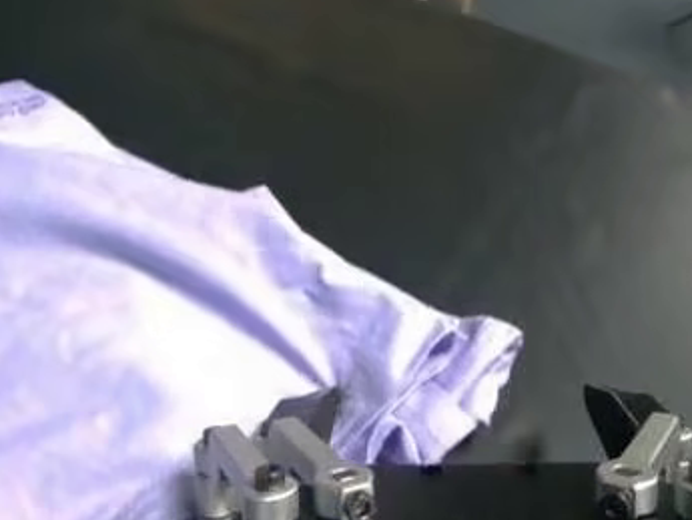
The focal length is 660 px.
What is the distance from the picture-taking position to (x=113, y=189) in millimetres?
258

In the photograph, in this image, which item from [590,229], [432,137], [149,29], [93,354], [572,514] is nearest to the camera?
[572,514]

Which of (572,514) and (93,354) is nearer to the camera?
(572,514)

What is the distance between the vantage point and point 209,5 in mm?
506

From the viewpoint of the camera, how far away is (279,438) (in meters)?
0.184

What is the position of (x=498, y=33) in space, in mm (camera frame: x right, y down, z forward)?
(123, -183, 518)

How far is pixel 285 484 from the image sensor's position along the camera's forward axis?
159 millimetres

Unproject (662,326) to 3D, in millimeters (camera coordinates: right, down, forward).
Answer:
(144, 30, 285)

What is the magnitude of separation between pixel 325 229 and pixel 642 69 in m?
2.590

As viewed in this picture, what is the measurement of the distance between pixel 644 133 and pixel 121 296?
1.122ft

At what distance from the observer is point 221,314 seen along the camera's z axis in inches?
9.34

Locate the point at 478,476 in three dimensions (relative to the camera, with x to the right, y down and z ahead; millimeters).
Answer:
(34, 55, 166)

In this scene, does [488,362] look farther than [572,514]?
Yes

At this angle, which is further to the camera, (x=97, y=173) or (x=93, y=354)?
(x=97, y=173)

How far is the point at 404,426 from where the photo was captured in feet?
0.754

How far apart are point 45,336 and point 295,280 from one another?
0.083m

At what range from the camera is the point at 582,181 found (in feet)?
1.211

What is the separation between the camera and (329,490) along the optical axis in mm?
154

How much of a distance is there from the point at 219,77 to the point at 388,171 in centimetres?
13.7

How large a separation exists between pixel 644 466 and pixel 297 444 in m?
0.088

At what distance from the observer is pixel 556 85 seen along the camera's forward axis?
45.8 centimetres

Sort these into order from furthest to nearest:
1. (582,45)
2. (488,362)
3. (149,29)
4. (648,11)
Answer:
(648,11), (582,45), (149,29), (488,362)

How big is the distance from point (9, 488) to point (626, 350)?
22.6 centimetres
